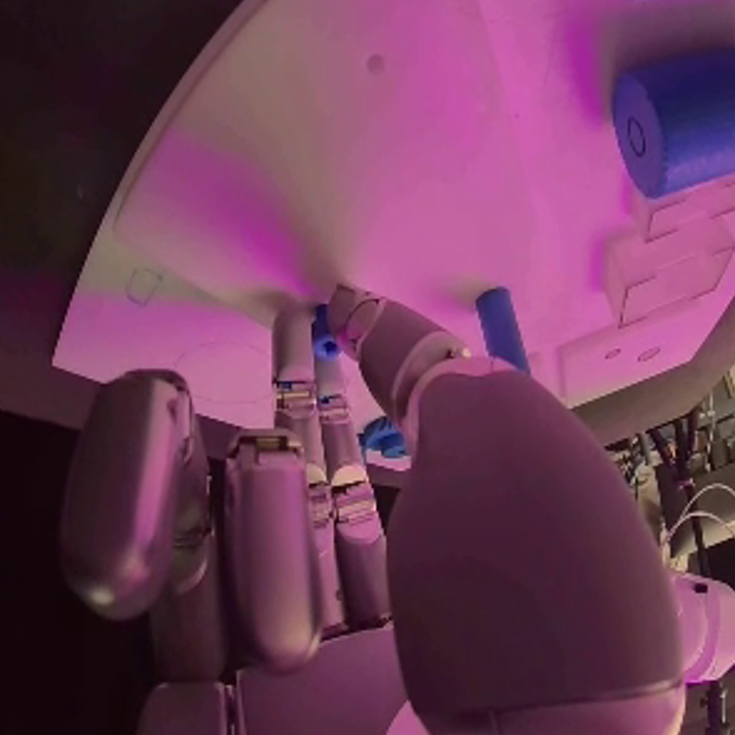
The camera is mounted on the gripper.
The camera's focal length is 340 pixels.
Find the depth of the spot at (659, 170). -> ~6.7 cm
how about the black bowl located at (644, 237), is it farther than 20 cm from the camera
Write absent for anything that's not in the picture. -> absent
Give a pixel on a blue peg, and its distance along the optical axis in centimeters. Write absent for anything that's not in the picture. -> (494, 322), 13.6 cm
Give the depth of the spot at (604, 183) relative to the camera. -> ~10.7 cm
